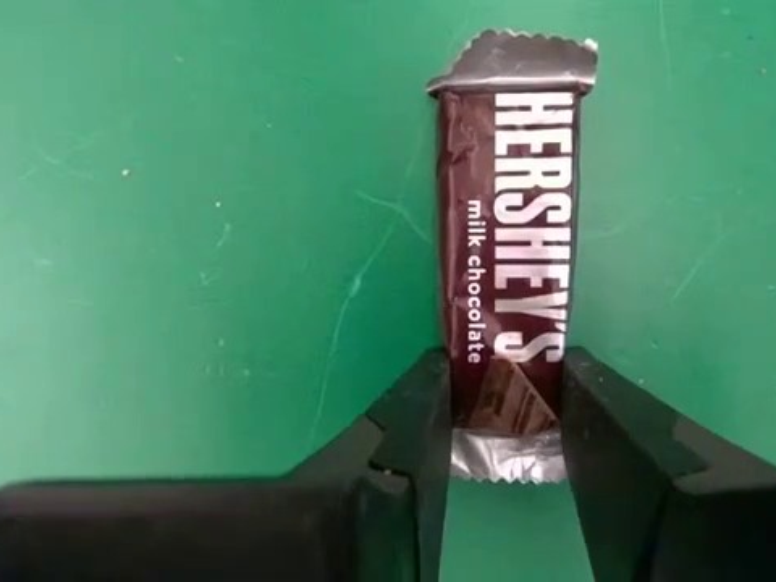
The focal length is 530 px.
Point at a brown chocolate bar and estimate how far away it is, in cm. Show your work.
Location: (511, 89)
Edges: (474, 426), (517, 34)
Size in pixels = √((517 − 474)² + (426 − 34)²) = 394 px
Real size ≈ 6.7 cm
Depth = focal length × real size ÷ size in pixels = 530 × 6.7 ÷ 394 = 9.0 cm
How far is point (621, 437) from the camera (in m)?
0.072
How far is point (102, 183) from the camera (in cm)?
9.8
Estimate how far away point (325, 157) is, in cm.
9.7
